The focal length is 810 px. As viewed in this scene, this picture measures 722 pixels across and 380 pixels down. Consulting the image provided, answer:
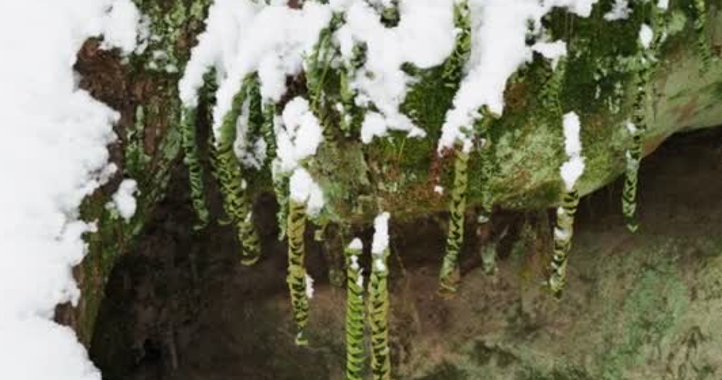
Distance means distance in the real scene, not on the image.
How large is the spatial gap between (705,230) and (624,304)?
0.43 m

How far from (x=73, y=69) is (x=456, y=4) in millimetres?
1238

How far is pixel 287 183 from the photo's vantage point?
8.08 ft

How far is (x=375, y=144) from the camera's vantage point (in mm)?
2377

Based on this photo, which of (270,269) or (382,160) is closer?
(382,160)

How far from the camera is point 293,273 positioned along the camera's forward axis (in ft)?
7.99

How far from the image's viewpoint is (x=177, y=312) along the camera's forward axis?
142 inches

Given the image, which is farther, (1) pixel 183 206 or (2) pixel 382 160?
(1) pixel 183 206

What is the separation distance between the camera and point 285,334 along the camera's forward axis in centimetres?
357

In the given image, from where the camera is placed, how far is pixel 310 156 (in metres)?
2.26

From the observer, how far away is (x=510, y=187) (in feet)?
8.27

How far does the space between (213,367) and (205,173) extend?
985 mm

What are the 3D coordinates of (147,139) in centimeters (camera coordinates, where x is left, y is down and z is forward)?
(71, -17, 270)

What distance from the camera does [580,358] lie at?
3.32m

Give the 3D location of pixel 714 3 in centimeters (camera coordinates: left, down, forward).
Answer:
(-109, -58, 254)

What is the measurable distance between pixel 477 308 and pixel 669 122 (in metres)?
1.11

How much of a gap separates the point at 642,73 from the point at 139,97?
159 cm

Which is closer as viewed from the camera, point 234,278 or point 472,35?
point 472,35

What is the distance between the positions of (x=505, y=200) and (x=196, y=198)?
1.06 meters

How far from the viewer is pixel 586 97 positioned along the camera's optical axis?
246 centimetres

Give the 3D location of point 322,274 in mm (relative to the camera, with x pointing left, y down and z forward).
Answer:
(162, 355, 3399)
